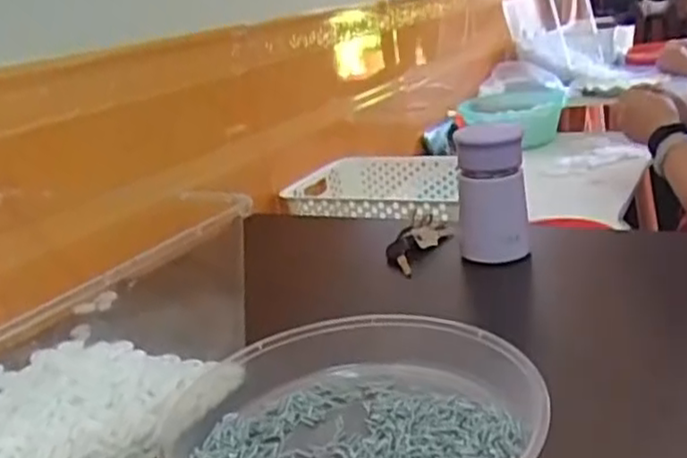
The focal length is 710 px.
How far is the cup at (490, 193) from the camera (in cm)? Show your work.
Edge pixels: (487, 124), (496, 264)
True size ≈ 14.4 cm
Size in the image = √((496 - 487)² + (264 - 124)²) = 140 px
Distance from the camera = focal length × true size / size in the image = 710 × 14.4 / 140 = 73.0 cm
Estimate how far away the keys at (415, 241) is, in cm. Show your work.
Edge pixels: (446, 222), (404, 275)
True size ≈ 7.4 cm
Size in the image = √((446 - 404)² + (275 - 222)²) = 68 px
Distance from the camera = focal length × true size / size in the image = 710 × 7.4 / 68 = 77.3 cm
